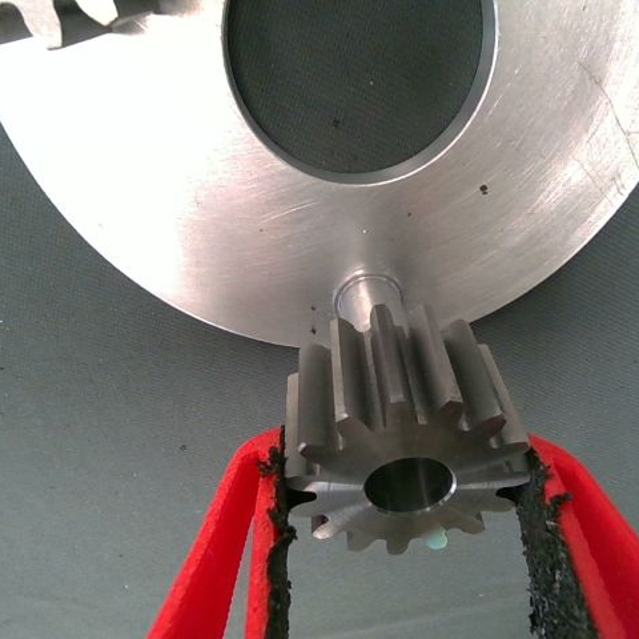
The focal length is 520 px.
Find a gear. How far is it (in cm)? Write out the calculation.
Location: (406, 438)
Edge pixels: (286, 429), (523, 429)
Size in pixels = 523 - 286 = 237 px
Real size ~ 3.8 cm
Distance from the camera = focal length * real size / size in pixels = 520 * 3.8 / 237 = 8.3 cm
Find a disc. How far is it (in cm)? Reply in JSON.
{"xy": [128, 123], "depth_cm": 9.9}
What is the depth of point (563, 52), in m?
0.099
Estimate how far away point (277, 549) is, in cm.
7.5
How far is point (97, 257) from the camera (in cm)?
11.7
